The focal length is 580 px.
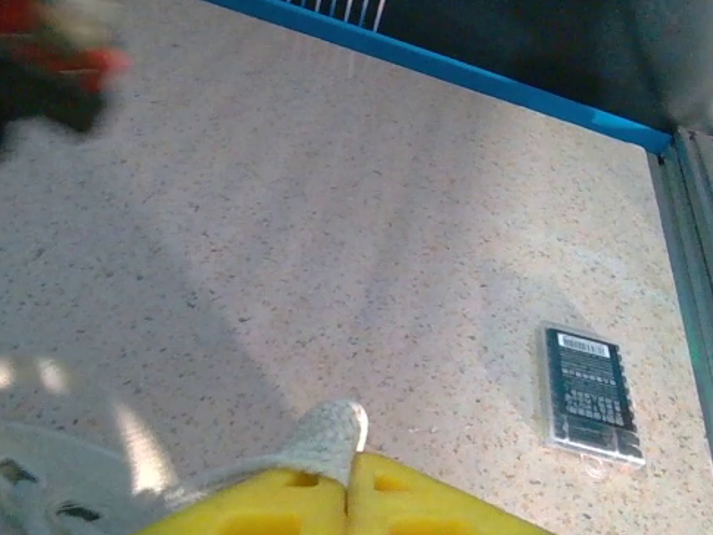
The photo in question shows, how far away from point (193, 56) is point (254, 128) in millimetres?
124

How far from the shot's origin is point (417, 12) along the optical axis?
2.158 feet

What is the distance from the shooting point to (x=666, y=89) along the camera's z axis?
63.6cm

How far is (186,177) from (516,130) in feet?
1.086

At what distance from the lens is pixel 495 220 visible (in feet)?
1.510

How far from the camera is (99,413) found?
0.905ft

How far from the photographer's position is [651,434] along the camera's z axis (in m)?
0.344

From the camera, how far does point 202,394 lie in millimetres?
296

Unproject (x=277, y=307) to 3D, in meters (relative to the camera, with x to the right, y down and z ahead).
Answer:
(-0.048, 0.024, 0.348)

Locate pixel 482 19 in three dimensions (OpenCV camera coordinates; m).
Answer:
(0.140, -0.275, 0.643)

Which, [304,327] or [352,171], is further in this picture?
[352,171]

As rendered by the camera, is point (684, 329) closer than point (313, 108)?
Yes

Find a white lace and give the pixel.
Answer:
(335, 436)

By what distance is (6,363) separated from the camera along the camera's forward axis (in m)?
0.282

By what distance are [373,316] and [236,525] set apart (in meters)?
0.292

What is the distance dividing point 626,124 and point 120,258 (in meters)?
0.578

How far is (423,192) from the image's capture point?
46.6cm

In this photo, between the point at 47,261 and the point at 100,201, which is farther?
the point at 100,201
